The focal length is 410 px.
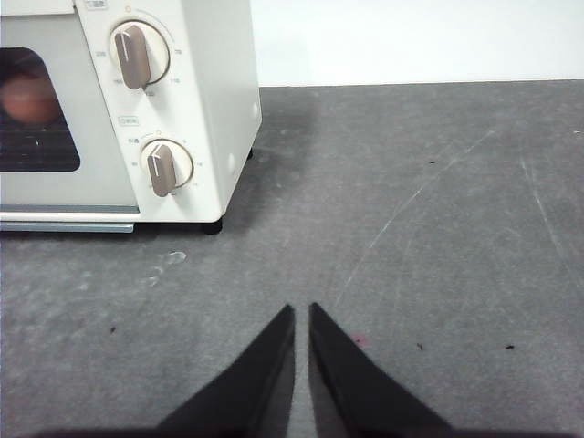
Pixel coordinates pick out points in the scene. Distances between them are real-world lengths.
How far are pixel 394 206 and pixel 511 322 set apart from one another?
14.5cm

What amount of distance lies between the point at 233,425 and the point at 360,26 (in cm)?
65.0

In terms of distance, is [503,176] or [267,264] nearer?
[267,264]

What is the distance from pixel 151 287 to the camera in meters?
0.298

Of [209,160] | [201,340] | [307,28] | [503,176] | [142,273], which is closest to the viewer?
[201,340]

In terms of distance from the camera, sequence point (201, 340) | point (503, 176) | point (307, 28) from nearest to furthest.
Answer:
point (201, 340) → point (503, 176) → point (307, 28)

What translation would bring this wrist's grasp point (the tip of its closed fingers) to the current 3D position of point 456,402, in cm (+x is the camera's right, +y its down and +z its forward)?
(8.2, 6.8, 9.4)

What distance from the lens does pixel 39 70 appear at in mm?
263

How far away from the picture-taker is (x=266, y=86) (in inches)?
26.91

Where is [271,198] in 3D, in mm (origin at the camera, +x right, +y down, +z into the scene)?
(-27, -19, 395)

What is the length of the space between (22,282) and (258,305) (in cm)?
18.1

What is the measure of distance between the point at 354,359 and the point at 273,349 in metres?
0.018

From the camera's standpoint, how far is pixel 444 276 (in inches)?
11.69

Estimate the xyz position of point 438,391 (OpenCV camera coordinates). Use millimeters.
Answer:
(75, 94, 223)

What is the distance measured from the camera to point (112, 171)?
0.987 feet

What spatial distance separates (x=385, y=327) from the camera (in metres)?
0.261

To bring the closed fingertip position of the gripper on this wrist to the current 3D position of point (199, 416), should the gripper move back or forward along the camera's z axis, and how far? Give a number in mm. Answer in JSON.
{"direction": "back", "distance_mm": 55}

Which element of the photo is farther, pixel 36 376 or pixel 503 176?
pixel 503 176

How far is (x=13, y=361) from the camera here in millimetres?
249

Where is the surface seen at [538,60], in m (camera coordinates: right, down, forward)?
(0.368, -0.242, 0.635)

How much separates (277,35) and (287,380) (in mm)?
625

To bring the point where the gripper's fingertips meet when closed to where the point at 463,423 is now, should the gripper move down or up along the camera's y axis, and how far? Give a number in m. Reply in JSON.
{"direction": "down", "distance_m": 0.074}

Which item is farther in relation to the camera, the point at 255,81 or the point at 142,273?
the point at 255,81

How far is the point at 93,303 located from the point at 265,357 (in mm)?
243

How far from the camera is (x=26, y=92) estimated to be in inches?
10.73

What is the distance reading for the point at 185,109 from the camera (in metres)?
0.267

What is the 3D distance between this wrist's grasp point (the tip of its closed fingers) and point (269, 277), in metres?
0.181
